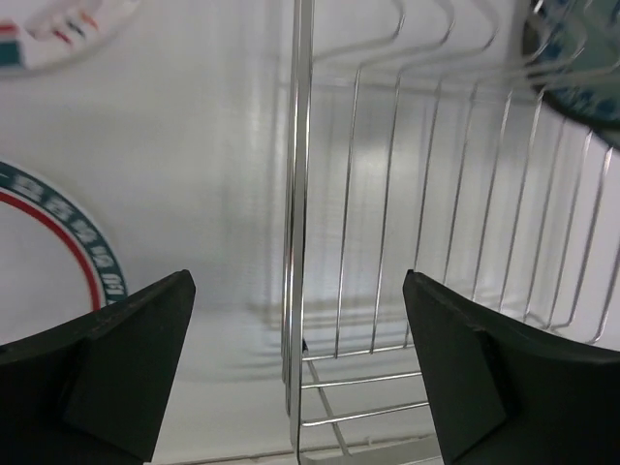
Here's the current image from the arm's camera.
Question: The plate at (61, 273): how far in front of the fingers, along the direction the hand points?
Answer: Approximately 0.050 m

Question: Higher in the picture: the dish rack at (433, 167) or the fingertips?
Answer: The dish rack at (433, 167)

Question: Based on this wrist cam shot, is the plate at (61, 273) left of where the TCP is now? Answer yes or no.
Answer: Yes

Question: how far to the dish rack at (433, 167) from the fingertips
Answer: Approximately 0.197 m

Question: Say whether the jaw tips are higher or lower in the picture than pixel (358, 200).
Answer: Lower

